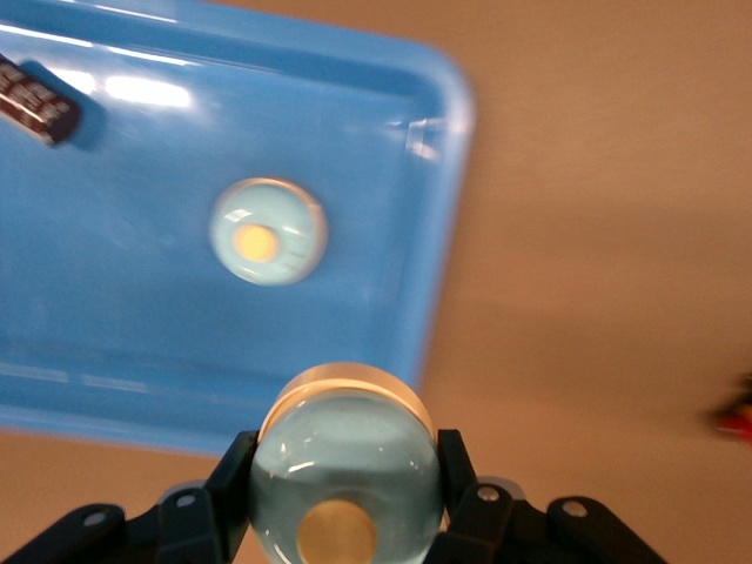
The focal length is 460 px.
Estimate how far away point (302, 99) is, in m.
0.266
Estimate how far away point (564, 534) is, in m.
0.098
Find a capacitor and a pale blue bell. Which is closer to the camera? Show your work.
Capacitor: at (35, 105), depth ≈ 24.1 cm
Pale blue bell: at (342, 454), depth ≈ 12.3 cm
Depths: 12.3 < 24.1
Closer to the camera: pale blue bell
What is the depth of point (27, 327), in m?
0.304
